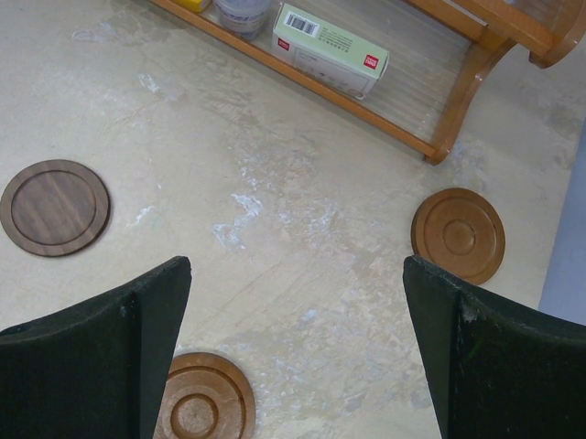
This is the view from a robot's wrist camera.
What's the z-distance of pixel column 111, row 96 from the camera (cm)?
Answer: Approximately 35.3 cm.
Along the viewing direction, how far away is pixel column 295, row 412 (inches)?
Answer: Approximately 13.4 in.
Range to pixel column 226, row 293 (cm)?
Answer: Approximately 34.6 cm.
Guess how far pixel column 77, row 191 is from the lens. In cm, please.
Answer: Approximately 32.9 cm.
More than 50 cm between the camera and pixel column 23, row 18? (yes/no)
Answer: No.
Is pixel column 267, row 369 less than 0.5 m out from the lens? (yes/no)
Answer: Yes.
